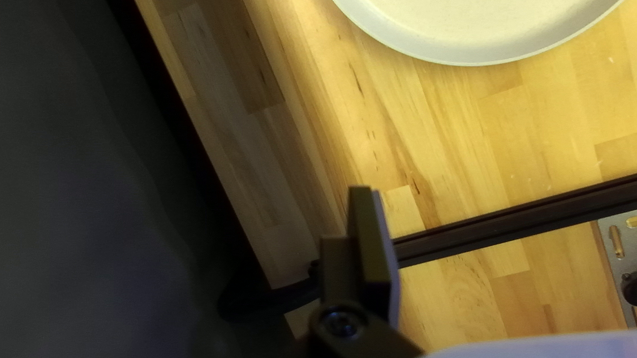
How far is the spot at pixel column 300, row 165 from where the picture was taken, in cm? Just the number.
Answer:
51
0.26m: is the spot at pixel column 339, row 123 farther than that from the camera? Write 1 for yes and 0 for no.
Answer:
1
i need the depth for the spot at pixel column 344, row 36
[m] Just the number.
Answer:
0.47
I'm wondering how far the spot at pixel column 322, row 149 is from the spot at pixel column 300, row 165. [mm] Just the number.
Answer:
25
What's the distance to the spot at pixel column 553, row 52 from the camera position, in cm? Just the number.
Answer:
44
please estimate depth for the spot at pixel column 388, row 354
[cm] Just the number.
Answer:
10
